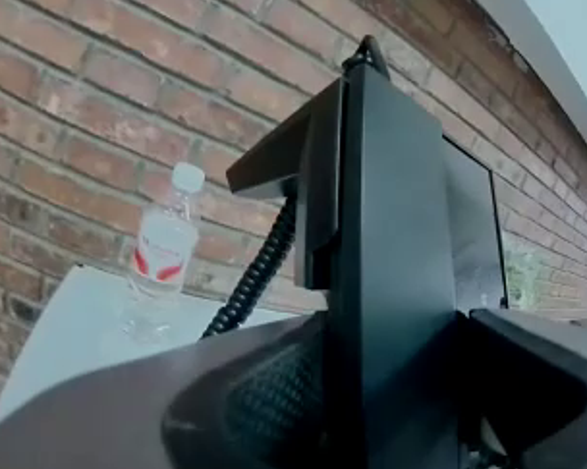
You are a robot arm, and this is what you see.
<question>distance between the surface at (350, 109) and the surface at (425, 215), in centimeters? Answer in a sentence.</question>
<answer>I'd say 4.7 cm.</answer>
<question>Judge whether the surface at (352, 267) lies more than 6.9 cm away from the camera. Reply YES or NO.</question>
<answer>YES</answer>
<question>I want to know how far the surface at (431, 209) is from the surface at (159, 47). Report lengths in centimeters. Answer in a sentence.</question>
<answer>It comes to 42.9 cm.</answer>
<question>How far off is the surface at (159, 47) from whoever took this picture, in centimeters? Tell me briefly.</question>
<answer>Around 36.0 cm.</answer>
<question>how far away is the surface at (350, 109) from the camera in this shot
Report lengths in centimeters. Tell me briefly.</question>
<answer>Roughly 9.3 cm from the viewpoint.</answer>
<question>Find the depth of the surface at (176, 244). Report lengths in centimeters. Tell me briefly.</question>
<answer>Around 33.4 cm.</answer>
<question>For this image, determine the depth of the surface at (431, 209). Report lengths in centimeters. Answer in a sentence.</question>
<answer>The depth is 9.9 cm.</answer>
